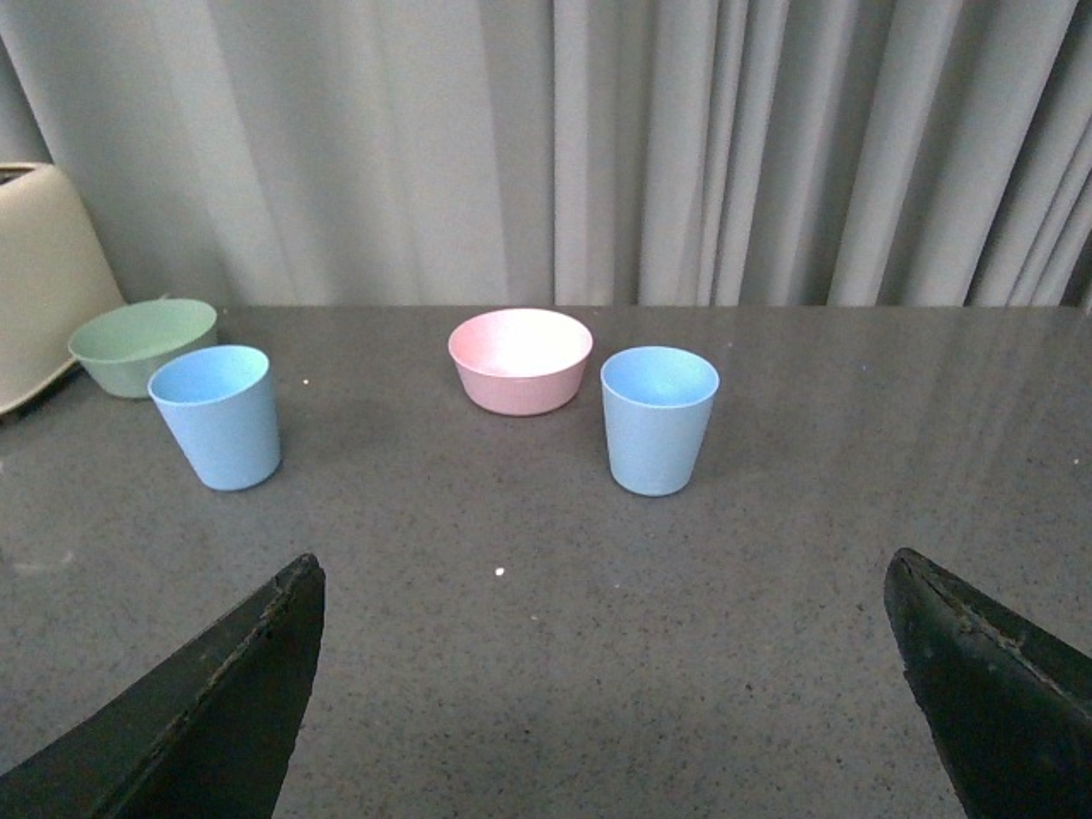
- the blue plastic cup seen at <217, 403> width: 6.6 centimetres
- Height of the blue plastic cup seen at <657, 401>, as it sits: 8.3 centimetres
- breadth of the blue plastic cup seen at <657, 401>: 6.6 centimetres
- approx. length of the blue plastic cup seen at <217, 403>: 10.1 centimetres
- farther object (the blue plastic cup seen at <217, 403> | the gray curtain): The gray curtain
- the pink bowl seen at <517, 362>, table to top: 4.2 centimetres
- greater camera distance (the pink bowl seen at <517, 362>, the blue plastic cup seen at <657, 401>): The pink bowl
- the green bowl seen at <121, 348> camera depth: 62.1 centimetres
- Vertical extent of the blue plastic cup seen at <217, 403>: 8.3 centimetres
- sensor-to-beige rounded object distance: 60.8 centimetres
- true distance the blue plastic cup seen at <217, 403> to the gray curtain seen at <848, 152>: 61.9 centimetres
